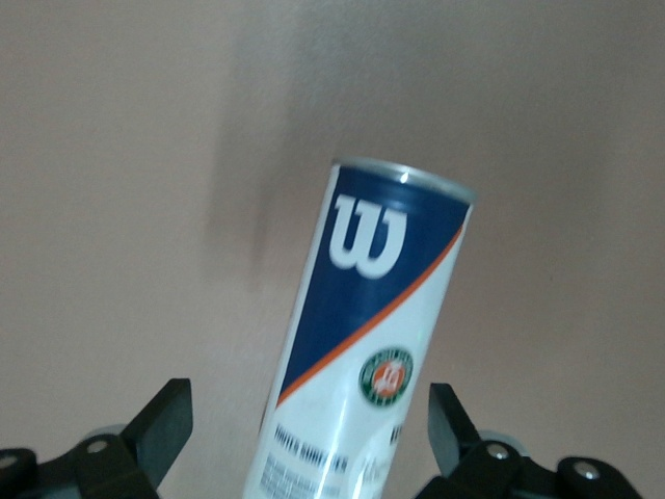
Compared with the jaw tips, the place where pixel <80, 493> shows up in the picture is lower.
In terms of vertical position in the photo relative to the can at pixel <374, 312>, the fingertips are further down.
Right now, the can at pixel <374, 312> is 5 cm from the gripper tips.
